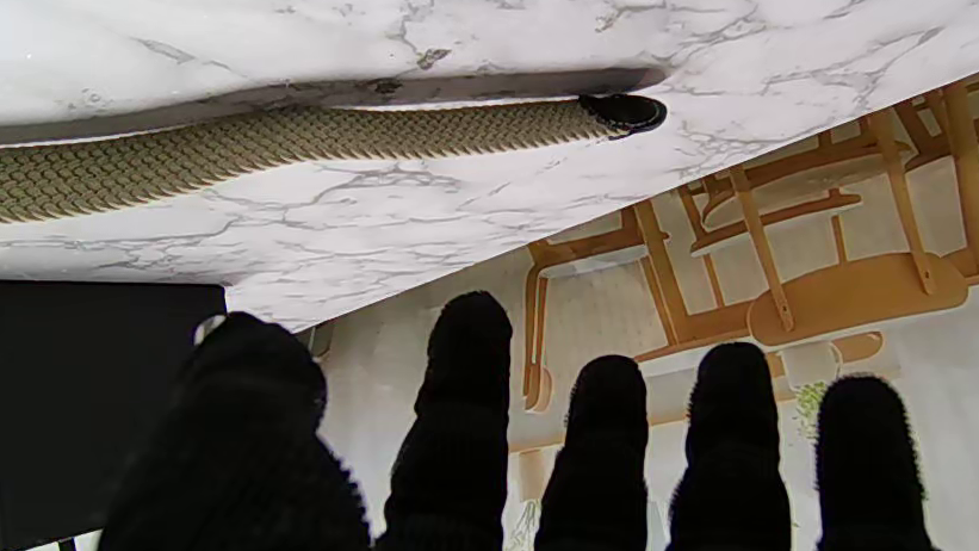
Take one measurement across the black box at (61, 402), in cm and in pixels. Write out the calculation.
Real size ≈ 14.3 cm
Endpoints: (49, 282), (76, 534)
Apparent size = √((76 - 49)² + (534 - 282)²) = 253 px
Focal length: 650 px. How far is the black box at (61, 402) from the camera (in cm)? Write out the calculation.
Distance from the camera = focal length × real size / apparent size = 650 × 14.3 / 253 = 36.7 cm
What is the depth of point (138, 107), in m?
0.22
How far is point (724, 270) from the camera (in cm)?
62.1
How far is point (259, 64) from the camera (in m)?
0.21
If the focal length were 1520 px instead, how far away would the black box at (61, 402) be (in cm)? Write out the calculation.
Distance from the camera = focal length × real size / apparent size = 1520 × 14.3 / 253 = 85.9 cm
